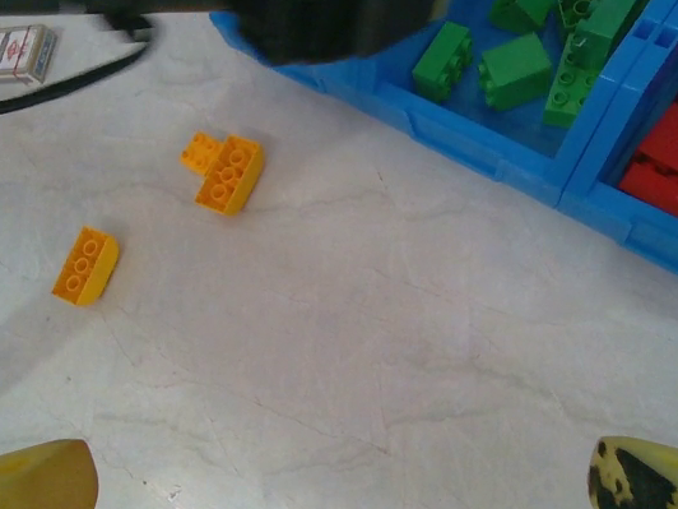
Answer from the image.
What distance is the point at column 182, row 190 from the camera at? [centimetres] 43.4 centimetres.
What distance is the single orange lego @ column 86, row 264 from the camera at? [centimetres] 41.9 centimetres.
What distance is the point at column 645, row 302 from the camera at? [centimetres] 31.4 centimetres.
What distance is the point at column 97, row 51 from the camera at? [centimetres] 51.6 centimetres.
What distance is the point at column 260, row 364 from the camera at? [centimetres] 36.8 centimetres.
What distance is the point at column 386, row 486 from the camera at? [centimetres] 32.0 centimetres.
